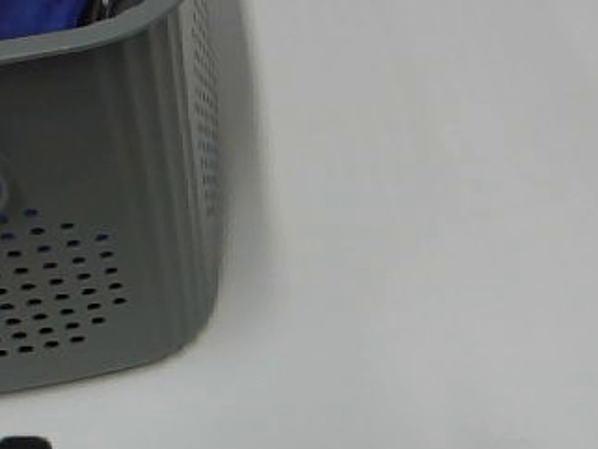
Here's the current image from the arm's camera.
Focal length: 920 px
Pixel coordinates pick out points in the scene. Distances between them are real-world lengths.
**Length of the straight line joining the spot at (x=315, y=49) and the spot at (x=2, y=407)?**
approx 29.5 centimeters

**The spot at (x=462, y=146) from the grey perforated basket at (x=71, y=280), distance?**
roughly 25.4 centimeters

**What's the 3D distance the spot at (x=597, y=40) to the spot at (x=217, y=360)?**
About 34.1 centimeters.

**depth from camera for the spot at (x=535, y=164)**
The camera is 51.7 centimeters from the spot at (x=535, y=164).

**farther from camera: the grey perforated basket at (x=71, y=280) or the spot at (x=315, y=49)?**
It's the spot at (x=315, y=49).

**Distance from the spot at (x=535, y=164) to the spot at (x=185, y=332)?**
Estimated: 22.4 centimeters.

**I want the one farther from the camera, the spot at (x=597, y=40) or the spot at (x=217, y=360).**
The spot at (x=597, y=40), it's more distant.

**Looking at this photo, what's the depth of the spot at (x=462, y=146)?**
About 52.9 centimeters from the camera.

